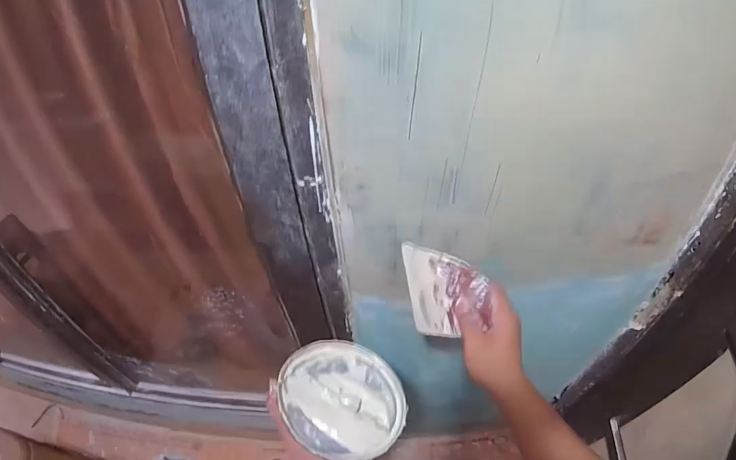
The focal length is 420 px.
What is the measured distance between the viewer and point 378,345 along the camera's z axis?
28.78 inches

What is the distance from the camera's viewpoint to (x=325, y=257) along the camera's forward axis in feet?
1.816

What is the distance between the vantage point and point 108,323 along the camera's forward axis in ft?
4.473

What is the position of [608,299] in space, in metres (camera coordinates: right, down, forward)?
(0.454, 0.139, 0.686)

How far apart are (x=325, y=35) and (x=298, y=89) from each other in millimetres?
62

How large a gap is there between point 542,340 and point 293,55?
2.608ft

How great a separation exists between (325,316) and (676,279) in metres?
0.623

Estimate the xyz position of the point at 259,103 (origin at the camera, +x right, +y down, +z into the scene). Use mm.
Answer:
(-107, -123, 385)

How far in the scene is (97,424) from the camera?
1.415 meters

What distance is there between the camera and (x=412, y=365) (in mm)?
834

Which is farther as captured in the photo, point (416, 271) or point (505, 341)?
point (416, 271)

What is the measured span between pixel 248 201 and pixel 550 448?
17.78 inches

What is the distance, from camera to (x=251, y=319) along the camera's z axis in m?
1.538

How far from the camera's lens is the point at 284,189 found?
0.470 metres

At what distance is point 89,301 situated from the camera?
1212mm

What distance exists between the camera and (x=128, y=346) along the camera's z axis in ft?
5.173

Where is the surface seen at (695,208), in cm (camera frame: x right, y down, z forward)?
(50.2, -2.4, 49.3)

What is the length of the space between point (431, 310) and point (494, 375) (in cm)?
11.8

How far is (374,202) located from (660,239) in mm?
455
